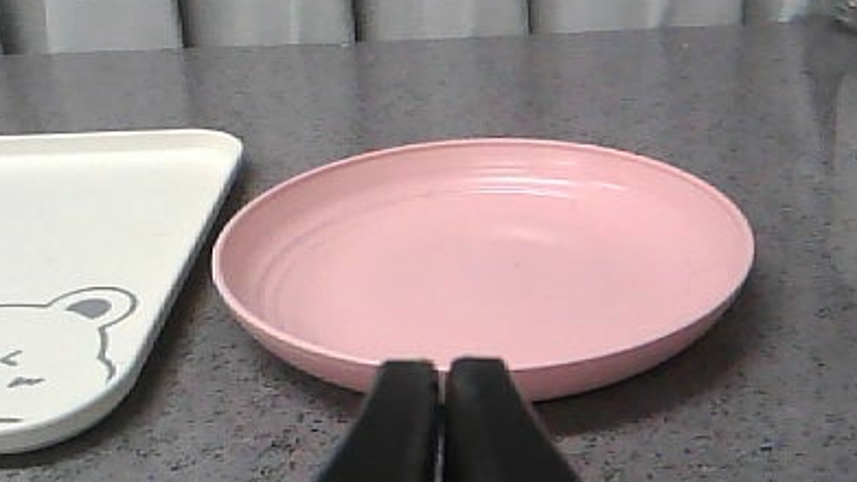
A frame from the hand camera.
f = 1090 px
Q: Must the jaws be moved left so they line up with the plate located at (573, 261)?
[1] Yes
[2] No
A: 2
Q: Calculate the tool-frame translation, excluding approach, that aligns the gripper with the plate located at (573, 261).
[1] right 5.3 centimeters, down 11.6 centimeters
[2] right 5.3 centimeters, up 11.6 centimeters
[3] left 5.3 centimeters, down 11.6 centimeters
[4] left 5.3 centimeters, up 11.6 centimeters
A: 1
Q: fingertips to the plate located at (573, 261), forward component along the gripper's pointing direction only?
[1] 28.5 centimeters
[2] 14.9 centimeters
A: 1
